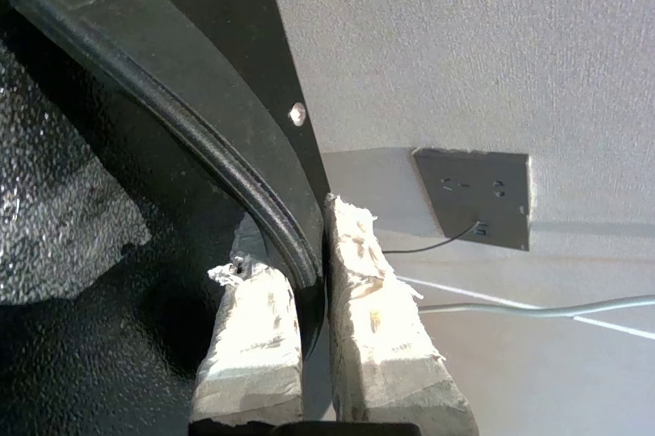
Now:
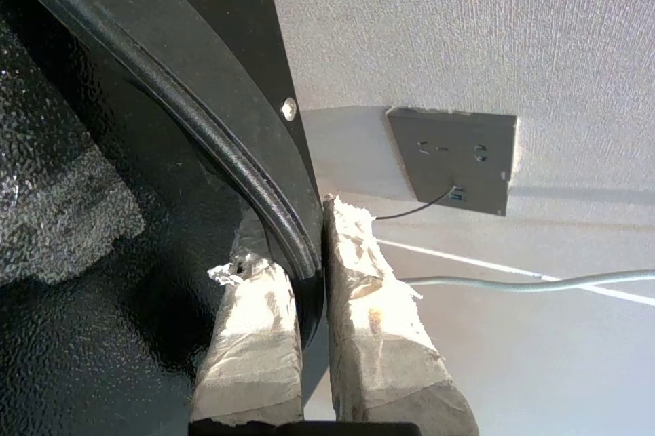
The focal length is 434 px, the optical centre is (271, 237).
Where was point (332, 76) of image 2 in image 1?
[365, 122]
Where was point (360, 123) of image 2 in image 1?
[390, 163]
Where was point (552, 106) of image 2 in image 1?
[559, 146]
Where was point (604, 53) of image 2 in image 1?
[595, 99]
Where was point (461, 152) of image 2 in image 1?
[481, 188]
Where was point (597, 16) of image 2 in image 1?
[584, 69]
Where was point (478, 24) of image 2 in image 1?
[486, 76]
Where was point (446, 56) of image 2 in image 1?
[461, 103]
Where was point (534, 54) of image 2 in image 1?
[536, 100]
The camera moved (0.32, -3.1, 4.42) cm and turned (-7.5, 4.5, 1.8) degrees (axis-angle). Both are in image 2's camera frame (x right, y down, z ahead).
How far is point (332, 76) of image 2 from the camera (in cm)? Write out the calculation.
In image 1: (365, 122)
Lens distortion: small
With the camera's turn undone = (365, 122) rotated by (7.5, -4.5, -1.8) degrees = (329, 58)
Parallax in y = 58 - 76 = -18 px
Pixels from centre = 58 - 237 = -179 px
Depth = (focal length * move down - pixels from centre * move ahead) / parallax = (434 * (-3.1) - (-179) * 4.42) / (-18) = (-1345.4 - (-791.18)) / (-18) = -554.22 / (-18) = 30.8 cm
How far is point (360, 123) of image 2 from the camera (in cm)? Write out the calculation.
In image 1: (390, 163)
Lens distortion: small
With the camera's turn undone = (390, 163) rotated by (7.5, -4.5, -1.8) degrees = (354, 102)
Parallax in y = 102 - 123 = -21 px
Pixels from centre = 102 - 237 = -135 px
Depth = (focal length * move down - pixels from centre * move ahead) / parallax = (434 * (-3.1) - (-135) * 4.42) / (-21) = (-1345.4 - (-596.7)) / (-21) = -748.7 / (-21) = 35.7 cm
